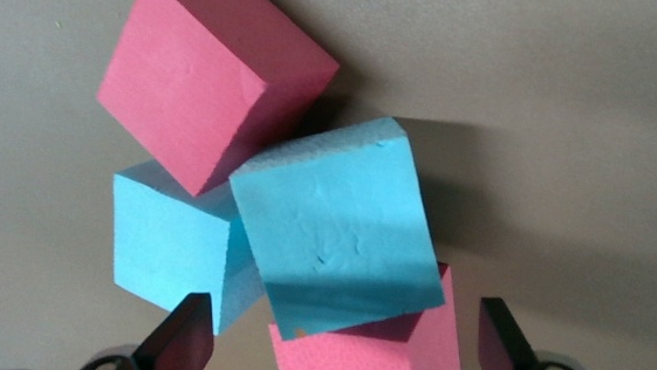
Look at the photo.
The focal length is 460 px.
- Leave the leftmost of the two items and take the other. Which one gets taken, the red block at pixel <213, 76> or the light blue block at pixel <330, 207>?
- the light blue block
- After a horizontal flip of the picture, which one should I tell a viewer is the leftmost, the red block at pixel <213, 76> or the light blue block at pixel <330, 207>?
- the light blue block
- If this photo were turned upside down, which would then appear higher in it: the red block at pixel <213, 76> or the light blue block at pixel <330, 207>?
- the light blue block
